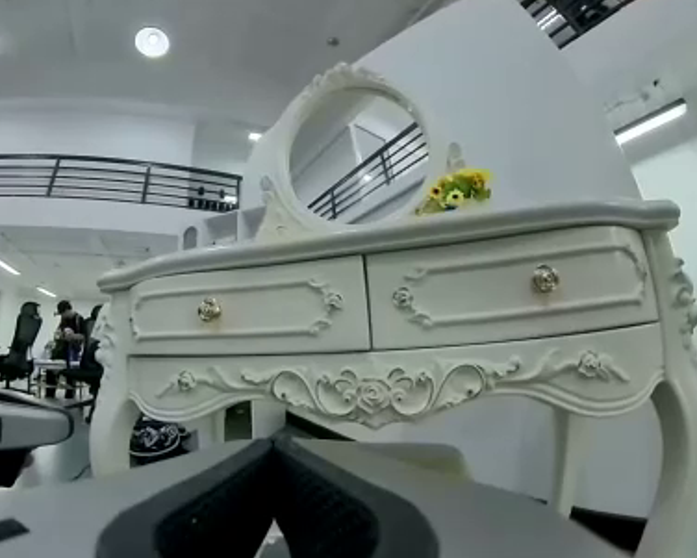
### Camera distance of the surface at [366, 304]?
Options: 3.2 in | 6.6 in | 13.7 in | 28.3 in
13.7 in

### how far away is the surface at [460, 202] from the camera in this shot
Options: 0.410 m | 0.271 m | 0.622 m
0.622 m

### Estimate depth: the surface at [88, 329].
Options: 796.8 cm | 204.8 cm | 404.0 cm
204.8 cm

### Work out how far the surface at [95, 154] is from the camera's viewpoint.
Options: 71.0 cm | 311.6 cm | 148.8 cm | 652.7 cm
311.6 cm

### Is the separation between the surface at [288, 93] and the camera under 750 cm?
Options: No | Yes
Yes

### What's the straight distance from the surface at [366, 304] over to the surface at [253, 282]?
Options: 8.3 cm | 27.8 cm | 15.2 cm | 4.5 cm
15.2 cm

